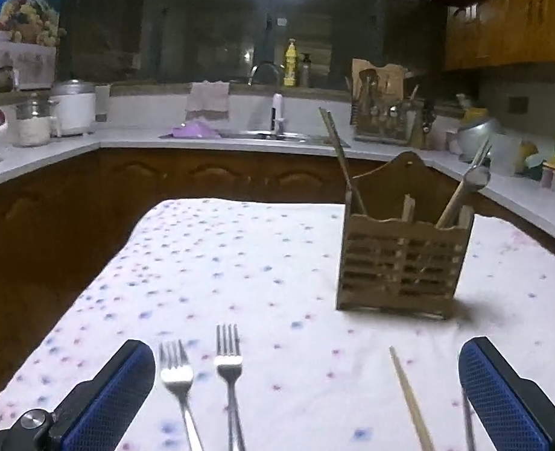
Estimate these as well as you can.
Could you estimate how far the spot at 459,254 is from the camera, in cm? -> 38.2 cm
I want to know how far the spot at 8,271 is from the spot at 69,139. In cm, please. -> 77.5 cm
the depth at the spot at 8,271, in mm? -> 918 mm
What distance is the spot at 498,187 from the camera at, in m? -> 0.981 m
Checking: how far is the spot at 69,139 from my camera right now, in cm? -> 147.7 cm
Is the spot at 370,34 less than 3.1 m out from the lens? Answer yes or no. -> yes
